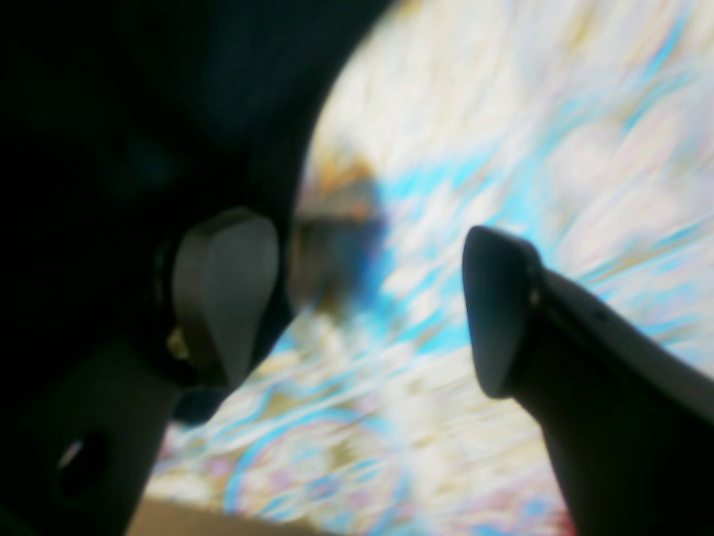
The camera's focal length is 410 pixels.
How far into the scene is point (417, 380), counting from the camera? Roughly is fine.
I'd say 20 centimeters.
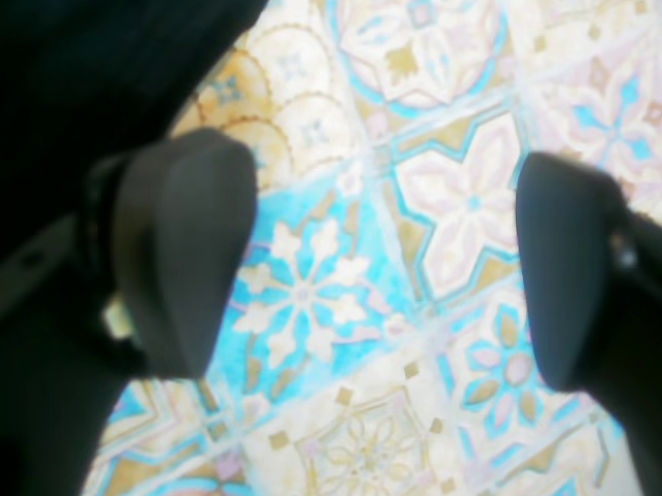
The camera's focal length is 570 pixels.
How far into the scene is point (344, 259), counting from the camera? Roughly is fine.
I'd say 25 centimeters.
